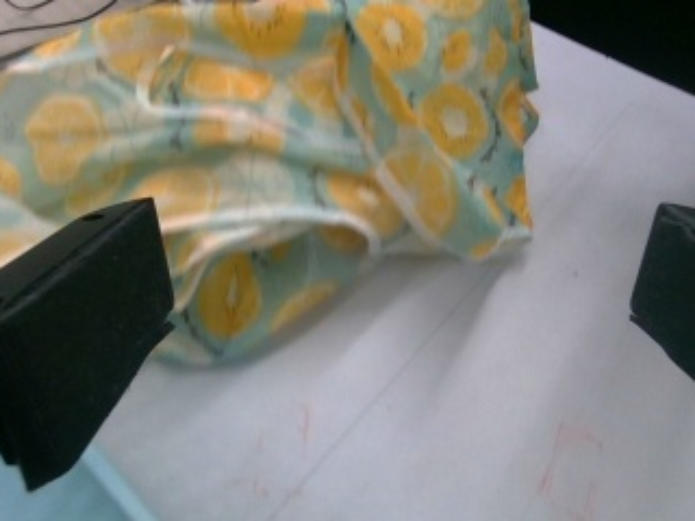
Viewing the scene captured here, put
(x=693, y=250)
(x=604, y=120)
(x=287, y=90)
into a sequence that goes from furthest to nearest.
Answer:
(x=604, y=120)
(x=287, y=90)
(x=693, y=250)

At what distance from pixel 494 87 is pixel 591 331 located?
17.2 cm

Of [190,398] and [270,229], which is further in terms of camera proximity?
[190,398]

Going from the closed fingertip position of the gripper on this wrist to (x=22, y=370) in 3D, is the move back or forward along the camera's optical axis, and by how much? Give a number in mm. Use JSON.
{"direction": "back", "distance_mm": 50}

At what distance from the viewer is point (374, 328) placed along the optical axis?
283 mm

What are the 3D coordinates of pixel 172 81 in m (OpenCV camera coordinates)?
(-0.090, -0.092, 0.246)

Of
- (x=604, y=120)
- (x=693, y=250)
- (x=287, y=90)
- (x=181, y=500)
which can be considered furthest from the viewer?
(x=604, y=120)

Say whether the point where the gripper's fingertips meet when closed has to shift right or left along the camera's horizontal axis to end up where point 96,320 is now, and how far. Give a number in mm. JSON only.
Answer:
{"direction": "left", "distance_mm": 46}

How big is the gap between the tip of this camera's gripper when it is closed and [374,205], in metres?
0.146

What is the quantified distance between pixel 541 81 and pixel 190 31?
34.8 centimetres

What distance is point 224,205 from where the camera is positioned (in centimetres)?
22.4

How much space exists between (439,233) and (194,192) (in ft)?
0.402

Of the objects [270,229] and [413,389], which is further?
[413,389]

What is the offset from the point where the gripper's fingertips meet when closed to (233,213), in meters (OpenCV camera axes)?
(-0.062, -0.017, 0.114)

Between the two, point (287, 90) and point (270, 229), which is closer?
point (270, 229)

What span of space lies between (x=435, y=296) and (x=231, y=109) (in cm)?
16.3

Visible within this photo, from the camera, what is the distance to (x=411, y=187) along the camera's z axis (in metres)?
0.240

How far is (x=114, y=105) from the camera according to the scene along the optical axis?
0.806ft

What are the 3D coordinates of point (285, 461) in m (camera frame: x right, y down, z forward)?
(-0.031, 0.101, 0.238)

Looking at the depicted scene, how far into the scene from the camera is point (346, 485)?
0.232 m

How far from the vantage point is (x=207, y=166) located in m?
0.233

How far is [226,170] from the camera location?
232 mm

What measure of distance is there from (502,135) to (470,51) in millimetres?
58

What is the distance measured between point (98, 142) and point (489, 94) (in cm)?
23.5

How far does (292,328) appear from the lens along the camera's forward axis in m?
0.279

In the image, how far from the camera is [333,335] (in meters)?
0.279

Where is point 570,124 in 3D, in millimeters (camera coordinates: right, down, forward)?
(202, -123, 417)
